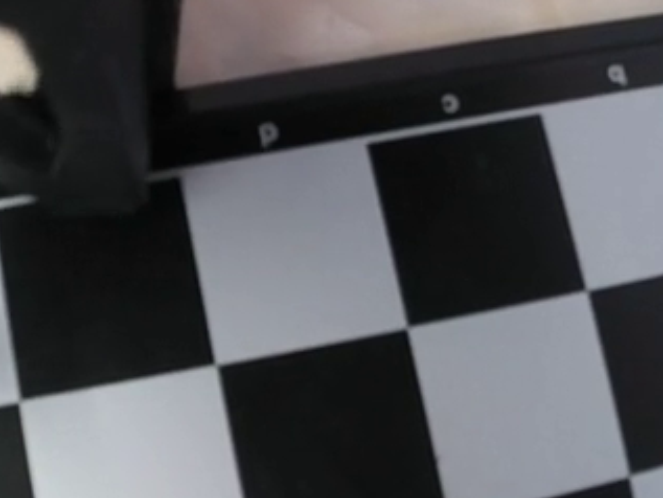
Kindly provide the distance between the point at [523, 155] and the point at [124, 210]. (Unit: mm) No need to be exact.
68

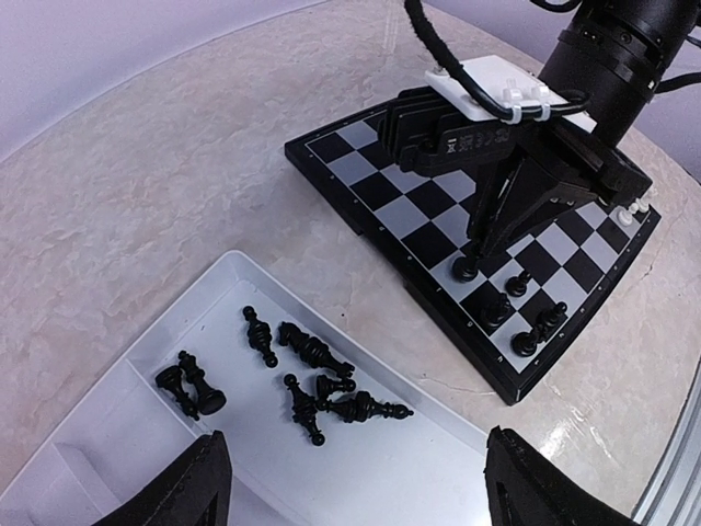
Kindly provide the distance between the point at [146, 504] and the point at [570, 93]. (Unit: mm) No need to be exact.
208

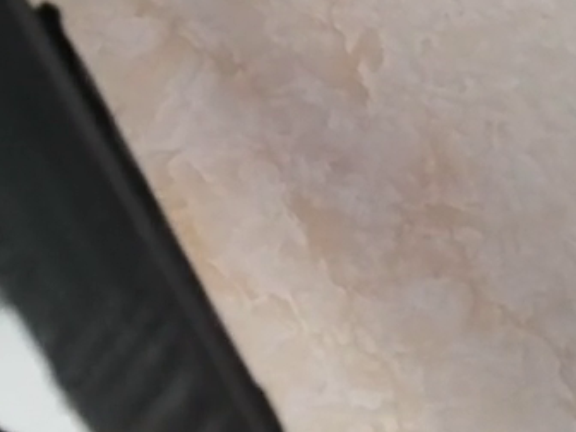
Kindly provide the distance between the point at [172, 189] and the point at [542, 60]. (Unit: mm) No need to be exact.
207

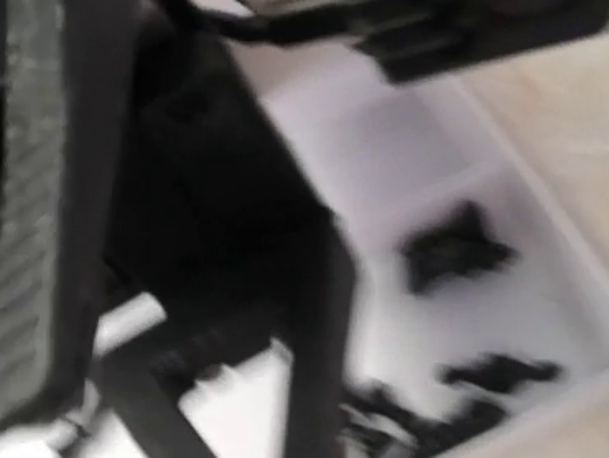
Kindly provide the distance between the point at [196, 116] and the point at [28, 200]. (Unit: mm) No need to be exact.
67

